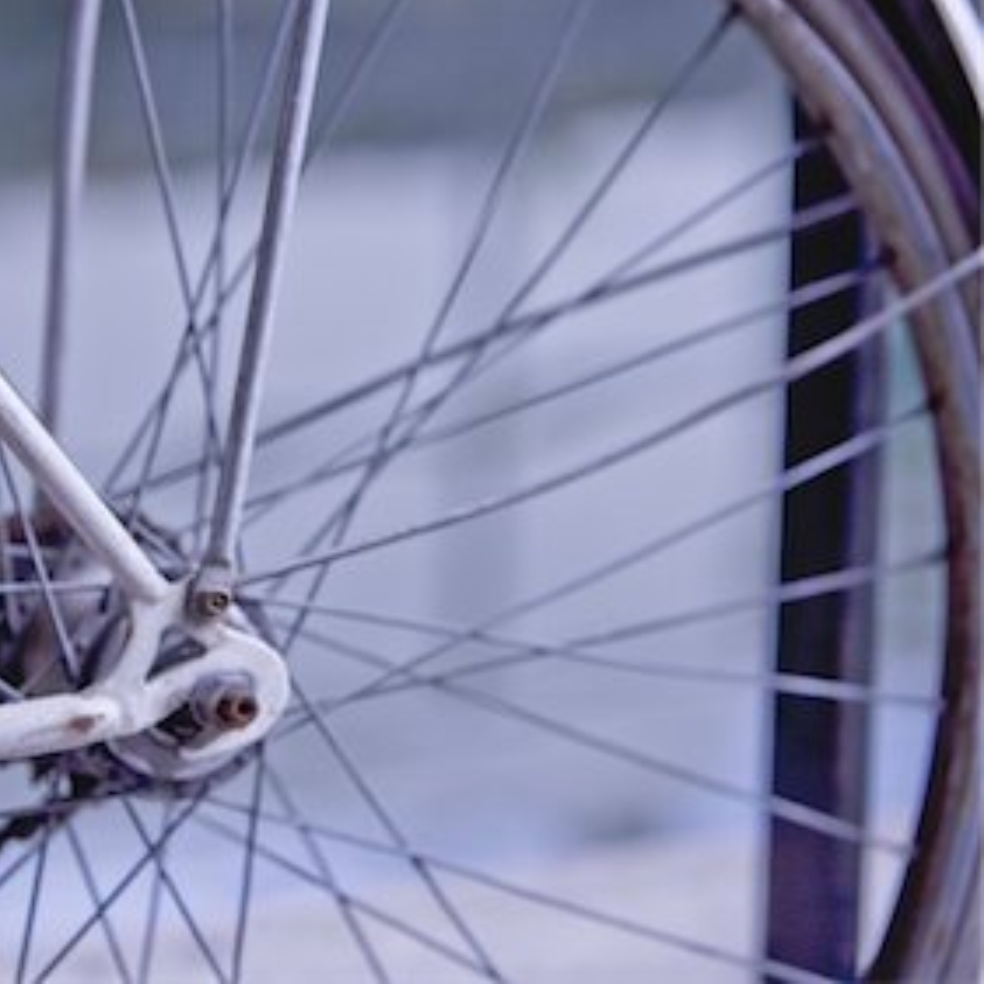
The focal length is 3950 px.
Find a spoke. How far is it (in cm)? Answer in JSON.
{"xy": [558, 309], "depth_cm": 136.9}
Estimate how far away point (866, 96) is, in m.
1.32
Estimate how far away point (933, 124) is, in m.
1.33
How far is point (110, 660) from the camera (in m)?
1.23
